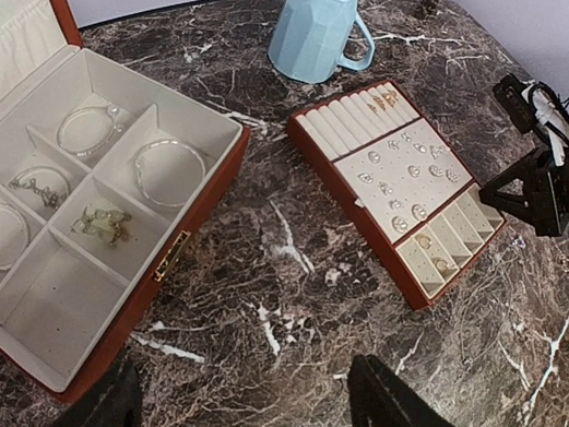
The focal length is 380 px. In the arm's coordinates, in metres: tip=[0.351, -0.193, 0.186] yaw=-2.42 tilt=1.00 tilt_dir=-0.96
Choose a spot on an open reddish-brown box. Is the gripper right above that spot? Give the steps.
Open reddish-brown box: at (209, 189)
Going straight down, the gripper lands at: (202, 387)
Offset right in the image ~ -0.003 m
Offset up in the image ~ 0.128 m
Image right, in the arm's axes = (cos(yaw), sin(yaw)) = (cos(-2.42), sin(-2.42)) = (-0.751, -0.661)
Image up, in the arm's axes = (-sin(yaw), cos(yaw)) = (0.661, -0.751)
Move = offset right * image right + offset up * image up = -0.003 * (-0.751, -0.661) + 0.128 * (0.661, -0.751) = (0.087, -0.094) m
New position = tip + move = (0.351, -0.193) + (0.087, -0.094) = (0.438, -0.287) m
Length of the move = sqrt(0.087**2 + (-0.094)**2) = 0.128 m
Lined up (within 0.02 m)? 0.128 >= 0.02, so no
